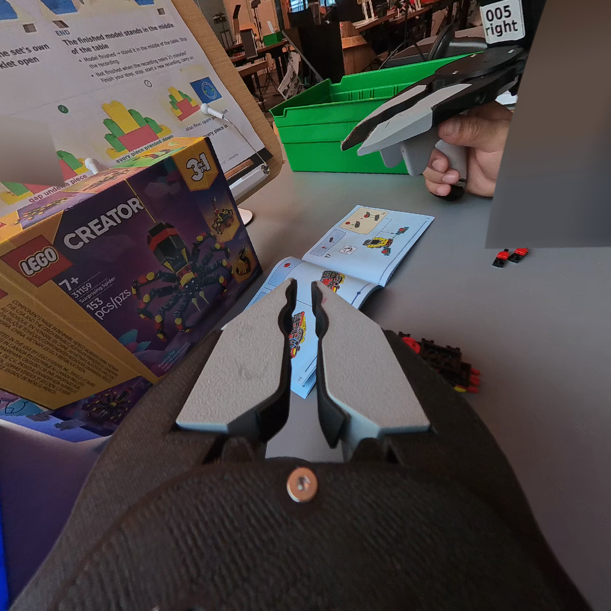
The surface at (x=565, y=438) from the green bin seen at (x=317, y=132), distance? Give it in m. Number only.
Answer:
0.464
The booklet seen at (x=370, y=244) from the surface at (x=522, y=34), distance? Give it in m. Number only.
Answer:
0.206
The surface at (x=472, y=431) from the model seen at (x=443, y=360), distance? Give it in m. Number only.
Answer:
0.119
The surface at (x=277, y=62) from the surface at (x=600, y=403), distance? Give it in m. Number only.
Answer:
5.643
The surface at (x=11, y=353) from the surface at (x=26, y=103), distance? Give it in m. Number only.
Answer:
0.205
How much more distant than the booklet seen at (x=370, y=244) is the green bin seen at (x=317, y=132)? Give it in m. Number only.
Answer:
0.123
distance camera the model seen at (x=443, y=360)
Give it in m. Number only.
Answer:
0.170
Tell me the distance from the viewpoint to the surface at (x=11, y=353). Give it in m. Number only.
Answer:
0.138
